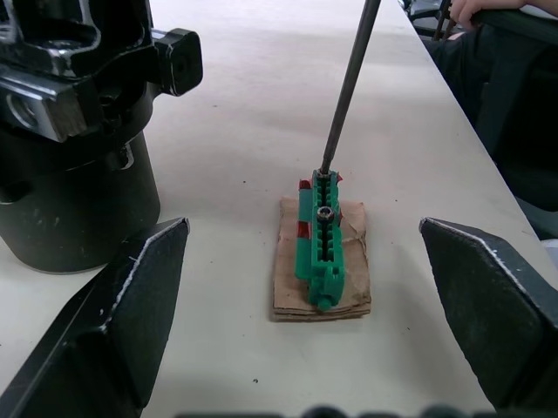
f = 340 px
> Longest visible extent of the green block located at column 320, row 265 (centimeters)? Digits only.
4.1
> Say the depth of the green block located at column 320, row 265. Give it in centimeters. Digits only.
9.0
